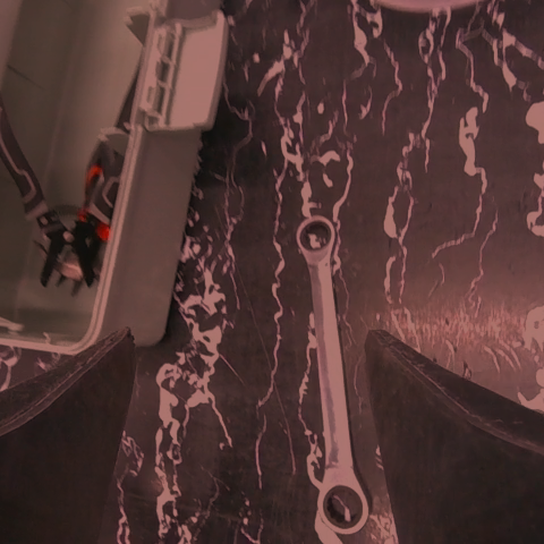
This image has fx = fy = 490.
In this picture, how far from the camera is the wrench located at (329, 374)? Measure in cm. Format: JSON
{"result_cm": 36.8}
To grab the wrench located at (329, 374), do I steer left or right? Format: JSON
{"result": "right"}
